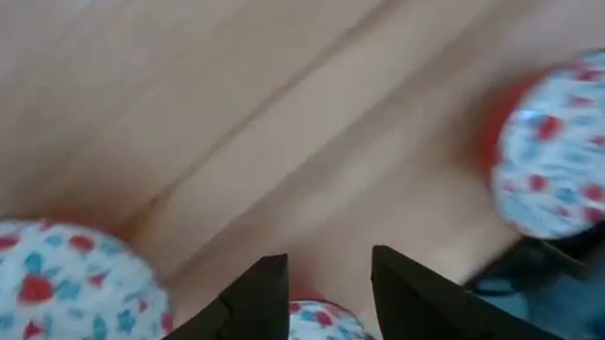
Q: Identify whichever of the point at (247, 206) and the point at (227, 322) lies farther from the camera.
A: The point at (247, 206).
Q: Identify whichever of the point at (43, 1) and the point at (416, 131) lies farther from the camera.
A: The point at (416, 131).
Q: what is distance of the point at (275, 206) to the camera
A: About 26.1 centimeters.
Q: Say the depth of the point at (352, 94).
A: About 24.6 centimeters.
